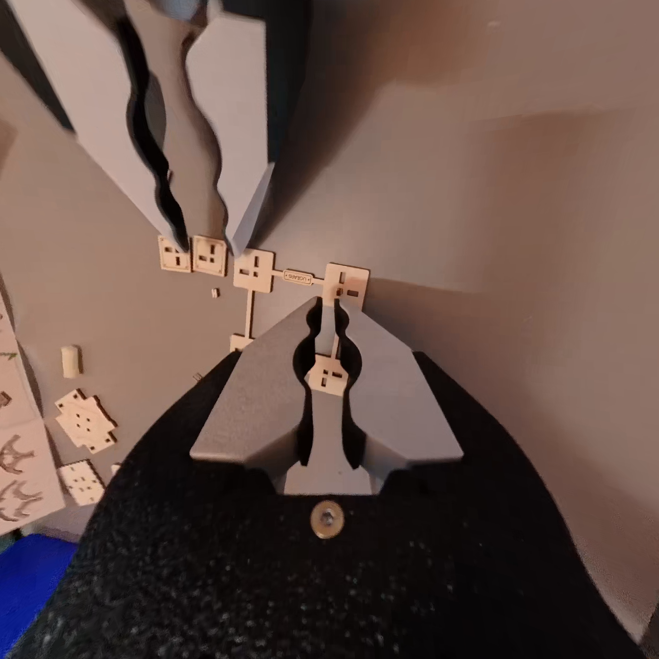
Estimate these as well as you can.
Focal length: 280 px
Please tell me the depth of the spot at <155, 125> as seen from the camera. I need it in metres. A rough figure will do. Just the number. 0.13
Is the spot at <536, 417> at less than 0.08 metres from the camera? no
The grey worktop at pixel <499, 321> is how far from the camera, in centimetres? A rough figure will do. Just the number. 15
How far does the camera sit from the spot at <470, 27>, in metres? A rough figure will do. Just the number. 0.12
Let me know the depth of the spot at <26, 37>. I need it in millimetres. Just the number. 81
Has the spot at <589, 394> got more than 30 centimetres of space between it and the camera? no
